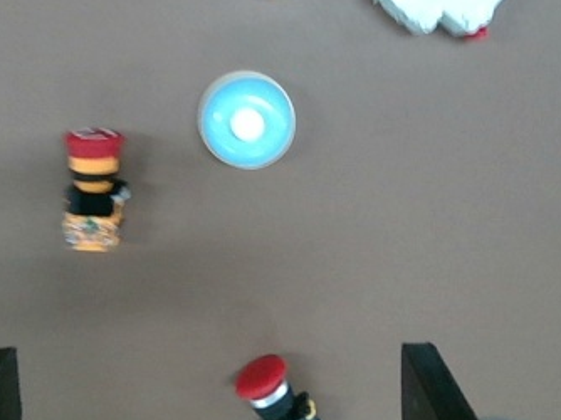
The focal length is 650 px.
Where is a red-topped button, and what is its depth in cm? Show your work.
Location: (261, 377)
Edge pixels: (241, 398), (281, 358)
Apparent size = sqrt((281 - 241)^2 + (398 - 358)^2) = 57 px
Actual size: about 3.7 cm
Distance = focal length * actual size / apparent size = 650 * 3.7 / 57 = 42.2 cm
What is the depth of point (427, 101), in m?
0.443
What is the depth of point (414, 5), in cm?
40.3
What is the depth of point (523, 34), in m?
0.438
